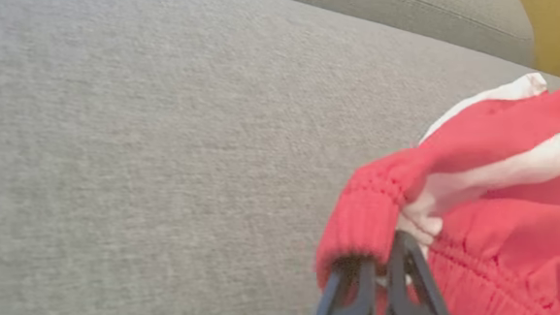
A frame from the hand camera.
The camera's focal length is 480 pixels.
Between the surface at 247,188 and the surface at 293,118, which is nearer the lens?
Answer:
surface at 247,188
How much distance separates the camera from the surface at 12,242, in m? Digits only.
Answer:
0.140
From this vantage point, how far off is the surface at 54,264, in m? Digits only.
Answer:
0.139
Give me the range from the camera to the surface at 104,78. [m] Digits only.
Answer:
0.199
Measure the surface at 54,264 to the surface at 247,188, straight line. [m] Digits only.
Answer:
0.068
